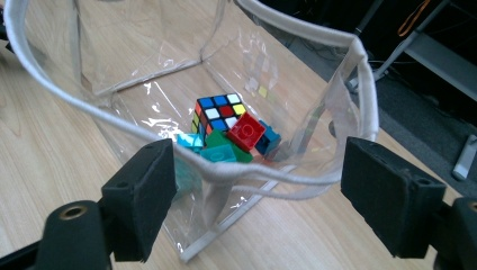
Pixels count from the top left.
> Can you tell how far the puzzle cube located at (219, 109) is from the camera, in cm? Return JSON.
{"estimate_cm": 30.1}
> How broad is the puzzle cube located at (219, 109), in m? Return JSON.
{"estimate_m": 0.069}
